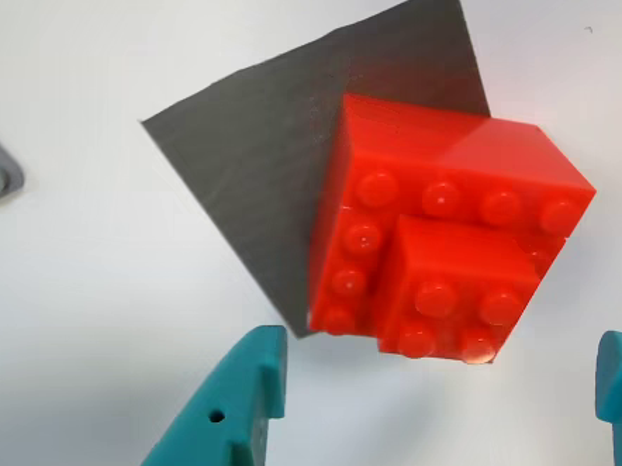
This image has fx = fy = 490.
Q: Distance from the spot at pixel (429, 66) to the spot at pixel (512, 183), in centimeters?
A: 1.9 cm.
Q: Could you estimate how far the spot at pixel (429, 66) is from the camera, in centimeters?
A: 6.2 cm.
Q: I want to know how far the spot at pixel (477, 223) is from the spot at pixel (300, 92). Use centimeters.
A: 2.8 cm.
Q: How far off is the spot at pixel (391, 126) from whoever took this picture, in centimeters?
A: 5.8 cm.
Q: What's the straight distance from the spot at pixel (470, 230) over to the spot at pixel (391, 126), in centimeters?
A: 1.5 cm.
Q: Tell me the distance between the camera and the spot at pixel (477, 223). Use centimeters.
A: 5.8 cm.
